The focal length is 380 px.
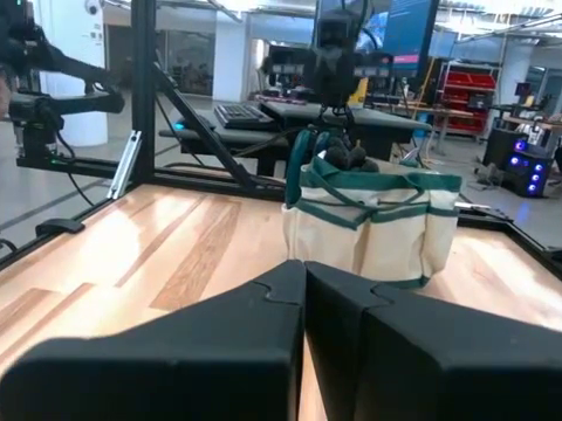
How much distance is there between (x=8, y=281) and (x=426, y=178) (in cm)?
48.7

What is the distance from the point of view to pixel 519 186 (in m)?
4.668

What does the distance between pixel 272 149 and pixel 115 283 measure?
0.713 m

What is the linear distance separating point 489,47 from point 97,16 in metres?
4.651

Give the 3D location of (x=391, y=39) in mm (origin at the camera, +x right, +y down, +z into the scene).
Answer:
(291, -453, 1014)

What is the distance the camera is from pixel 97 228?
1.796 ft

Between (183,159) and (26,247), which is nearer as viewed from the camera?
(26,247)

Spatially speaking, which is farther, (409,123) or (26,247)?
(409,123)

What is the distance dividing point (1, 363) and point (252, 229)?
14.79 inches

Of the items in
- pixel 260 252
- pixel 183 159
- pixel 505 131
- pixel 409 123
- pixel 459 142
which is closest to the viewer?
pixel 260 252

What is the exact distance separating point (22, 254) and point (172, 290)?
0.661 ft

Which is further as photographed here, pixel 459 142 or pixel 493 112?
pixel 459 142

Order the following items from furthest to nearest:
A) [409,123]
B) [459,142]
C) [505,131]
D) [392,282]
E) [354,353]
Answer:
1. [459,142]
2. [505,131]
3. [409,123]
4. [392,282]
5. [354,353]

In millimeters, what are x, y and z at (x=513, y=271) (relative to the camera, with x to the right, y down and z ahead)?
(349, 93, 581)

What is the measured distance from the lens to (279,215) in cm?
68.9

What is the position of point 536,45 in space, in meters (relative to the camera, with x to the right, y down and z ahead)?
(3.185, -2.064, 4.832)

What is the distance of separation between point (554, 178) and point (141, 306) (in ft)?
18.605

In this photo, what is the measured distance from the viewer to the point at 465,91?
16.559 feet

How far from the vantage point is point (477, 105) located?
5.054 meters

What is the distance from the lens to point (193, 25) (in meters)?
4.723

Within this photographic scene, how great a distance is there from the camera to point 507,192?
467.6 centimetres

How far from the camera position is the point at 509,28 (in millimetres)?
4815

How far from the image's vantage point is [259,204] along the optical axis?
732mm
